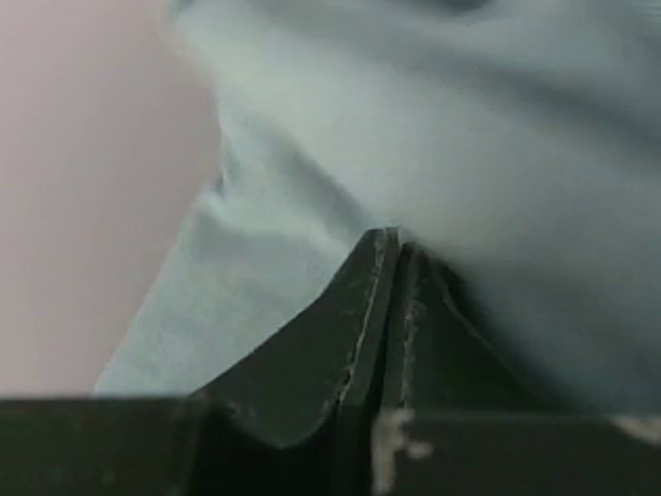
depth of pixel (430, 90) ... 12.0 cm
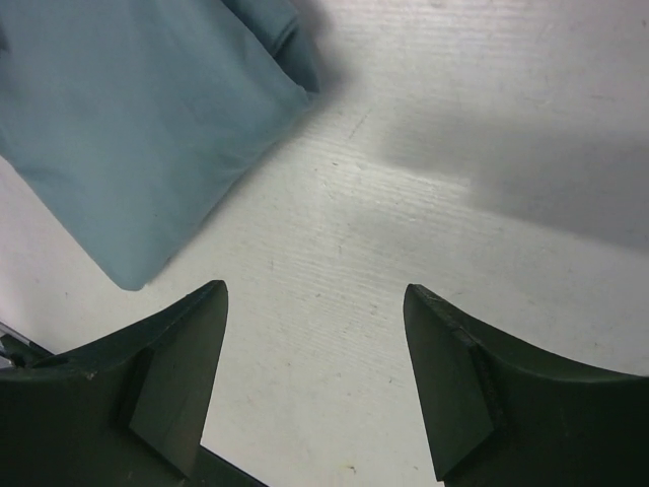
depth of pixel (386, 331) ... 23.6 cm
